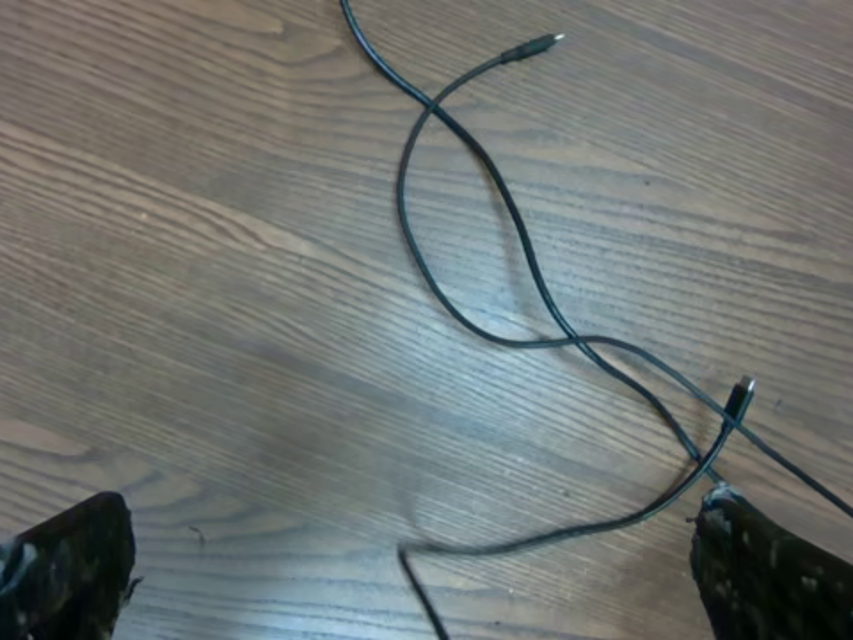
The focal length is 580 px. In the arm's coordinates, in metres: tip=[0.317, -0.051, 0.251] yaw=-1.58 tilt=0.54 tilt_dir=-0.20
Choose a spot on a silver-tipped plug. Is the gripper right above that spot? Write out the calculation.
Silver-tipped plug: pixel (539, 43)
Where the gripper would land: (367, 405)
Offset right in the picture ≈ 0.106 m
Offset up in the picture ≈ 0.233 m
Picture right, in the arm's axes = (cos(yaw), sin(yaw)) = (cos(-1.58), sin(-1.58)) = (-0.009, -1.000)
Picture up, in the arm's axes = (-sin(yaw), cos(yaw)) = (1.000, -0.009)
Move = offset right · picture right + offset up · picture up = 0.106 · (-0.009, -1.000) + 0.233 · (1.000, -0.009) = (0.232, -0.108) m
Goal = tip + move = (0.317, -0.051) + (0.232, -0.108) = (0.549, -0.159) m
Distance to move = √(0.232² + (-0.108)²) = 0.256 m
Lined up (within 0.02 m)? 0.256 ≥ 0.02, so no
